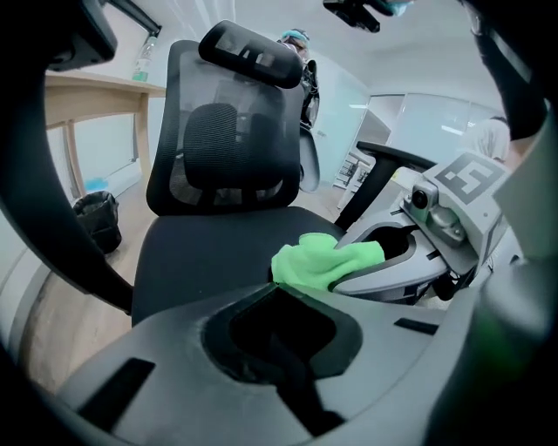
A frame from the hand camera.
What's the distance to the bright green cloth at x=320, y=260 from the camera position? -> Its depth is about 4.7 in.
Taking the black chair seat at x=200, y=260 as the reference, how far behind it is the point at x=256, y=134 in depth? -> Something like 6.8 in.
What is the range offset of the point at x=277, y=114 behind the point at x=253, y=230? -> The point at x=277, y=114 sits 2.8 in further back.
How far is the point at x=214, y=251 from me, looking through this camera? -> The camera is 8.5 in from the point at x=214, y=251.
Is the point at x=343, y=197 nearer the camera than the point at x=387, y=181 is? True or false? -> false
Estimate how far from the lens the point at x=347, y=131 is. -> Roughly 92.9 in from the viewpoint.
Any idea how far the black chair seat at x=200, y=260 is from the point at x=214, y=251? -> About 1.3 in.
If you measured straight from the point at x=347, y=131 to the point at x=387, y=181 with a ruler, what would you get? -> Straight line: 119.0 in.
